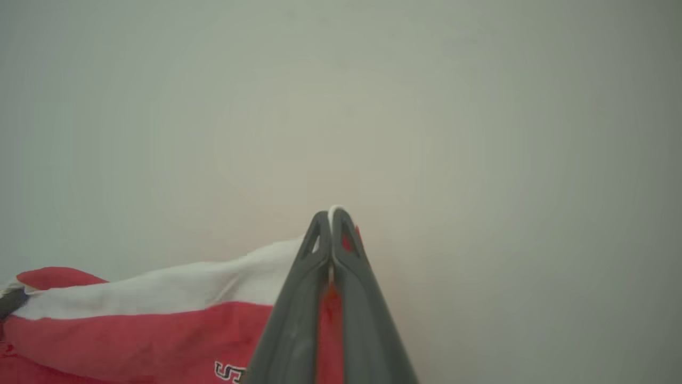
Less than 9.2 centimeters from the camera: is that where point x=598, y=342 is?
no
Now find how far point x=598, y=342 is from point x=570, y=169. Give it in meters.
approx. 0.157 meters
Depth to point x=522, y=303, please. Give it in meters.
approx. 0.225 meters
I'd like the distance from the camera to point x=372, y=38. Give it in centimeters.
approx. 22.6 centimeters
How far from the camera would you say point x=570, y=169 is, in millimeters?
approx. 212 millimeters
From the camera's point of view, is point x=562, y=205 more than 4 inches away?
yes
